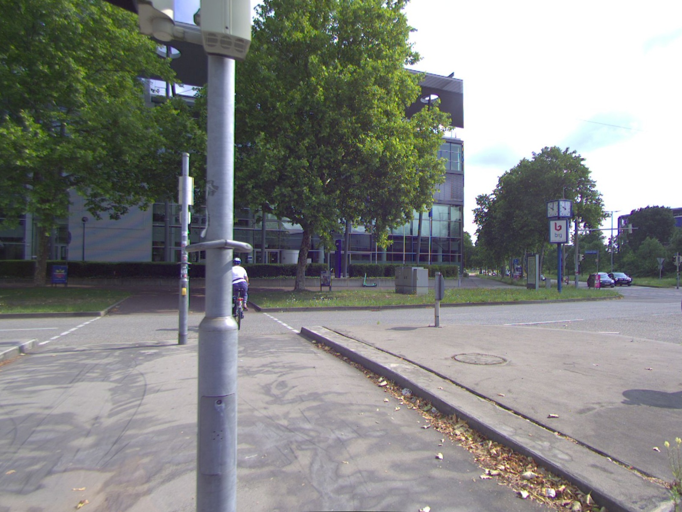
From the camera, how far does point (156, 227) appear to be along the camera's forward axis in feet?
127

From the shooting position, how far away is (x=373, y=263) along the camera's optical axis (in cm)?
3413

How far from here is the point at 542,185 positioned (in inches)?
1878

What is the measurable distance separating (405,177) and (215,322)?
11850 mm

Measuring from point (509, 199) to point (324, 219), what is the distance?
3587 centimetres

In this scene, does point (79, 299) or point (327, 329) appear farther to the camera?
point (79, 299)

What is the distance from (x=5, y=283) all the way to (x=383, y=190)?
21903 millimetres

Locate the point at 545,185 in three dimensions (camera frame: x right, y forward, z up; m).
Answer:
(24.14, 48.70, 7.95)

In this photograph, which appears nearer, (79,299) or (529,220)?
(79,299)

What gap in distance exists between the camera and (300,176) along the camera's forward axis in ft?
62.3

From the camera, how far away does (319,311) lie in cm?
1551

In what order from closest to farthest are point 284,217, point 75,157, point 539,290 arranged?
point 75,157, point 539,290, point 284,217

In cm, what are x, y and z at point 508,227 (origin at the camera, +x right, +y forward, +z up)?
(2044, 5038, 332)

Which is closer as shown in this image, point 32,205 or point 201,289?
point 32,205

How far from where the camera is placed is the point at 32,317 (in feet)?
43.8

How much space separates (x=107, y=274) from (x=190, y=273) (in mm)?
4938

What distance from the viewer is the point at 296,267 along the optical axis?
31.9 metres

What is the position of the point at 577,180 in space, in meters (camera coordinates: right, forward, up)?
(25.86, 45.00, 7.93)

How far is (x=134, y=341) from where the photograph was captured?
9.07 meters

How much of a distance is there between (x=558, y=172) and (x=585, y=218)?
5.66 metres

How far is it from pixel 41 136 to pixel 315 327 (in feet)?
45.3

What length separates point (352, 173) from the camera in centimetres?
2013

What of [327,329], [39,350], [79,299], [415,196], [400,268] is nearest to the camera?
[39,350]
